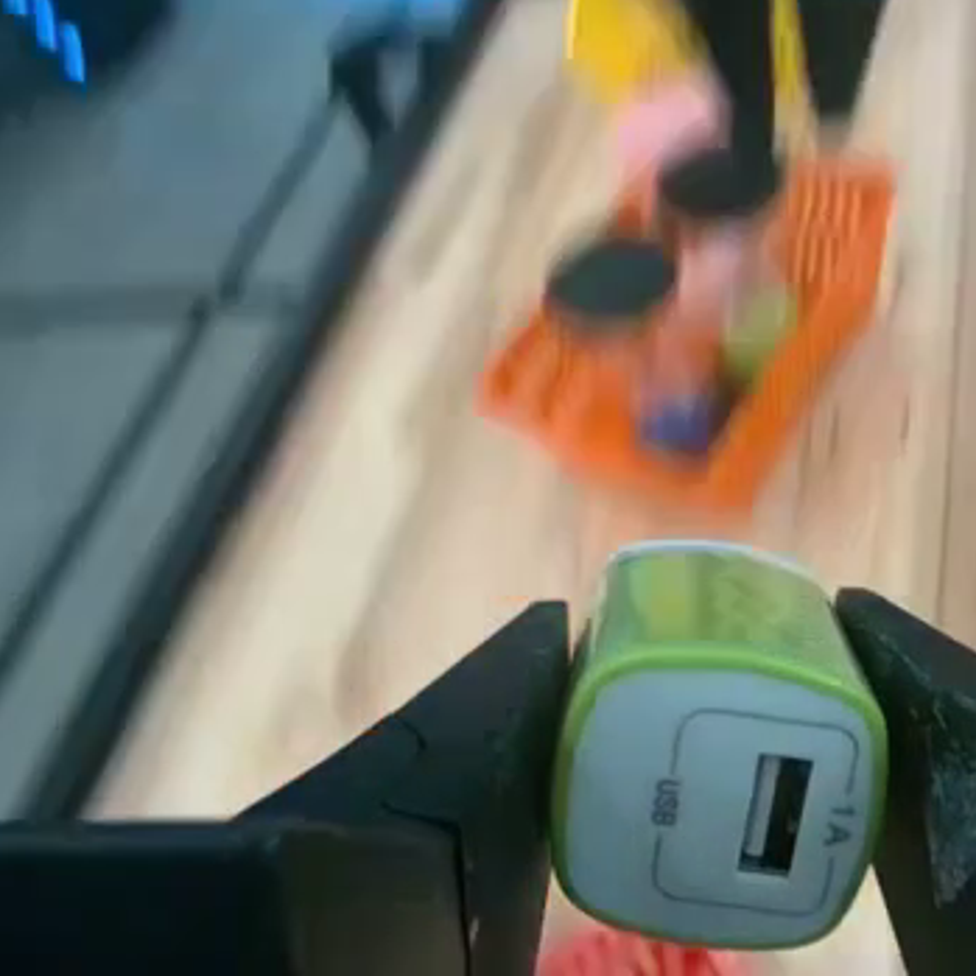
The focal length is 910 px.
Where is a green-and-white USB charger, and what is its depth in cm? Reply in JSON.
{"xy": [720, 736], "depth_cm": 7.8}
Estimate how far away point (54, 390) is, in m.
2.173
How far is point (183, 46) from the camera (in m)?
3.097
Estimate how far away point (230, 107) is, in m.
2.699
